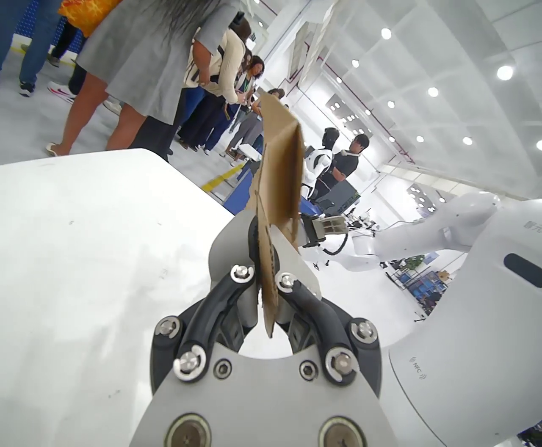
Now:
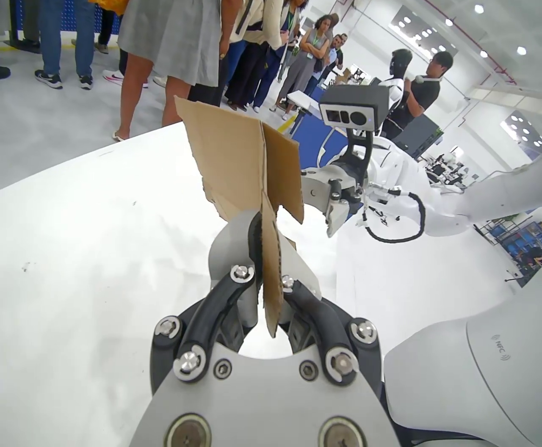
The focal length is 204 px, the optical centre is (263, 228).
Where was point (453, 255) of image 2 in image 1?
[372, 298]
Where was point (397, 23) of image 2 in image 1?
[329, 106]
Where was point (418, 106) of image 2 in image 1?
[341, 174]
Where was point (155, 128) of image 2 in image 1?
[98, 150]
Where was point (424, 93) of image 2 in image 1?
[346, 164]
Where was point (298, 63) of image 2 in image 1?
[249, 121]
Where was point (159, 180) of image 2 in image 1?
[105, 201]
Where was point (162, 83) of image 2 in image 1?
[113, 109]
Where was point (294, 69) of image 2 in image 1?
[245, 126]
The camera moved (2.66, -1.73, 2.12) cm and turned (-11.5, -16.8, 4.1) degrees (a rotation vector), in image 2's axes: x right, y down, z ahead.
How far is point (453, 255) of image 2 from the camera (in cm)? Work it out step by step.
Same point in image 1: (372, 298)
Lens distortion: too large to triangulate
Depth by eye ≈ 346.5 cm
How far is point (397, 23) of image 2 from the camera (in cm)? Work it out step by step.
Same point in image 1: (329, 106)
Lens distortion: too large to triangulate
Depth by eye ≈ 433.7 cm
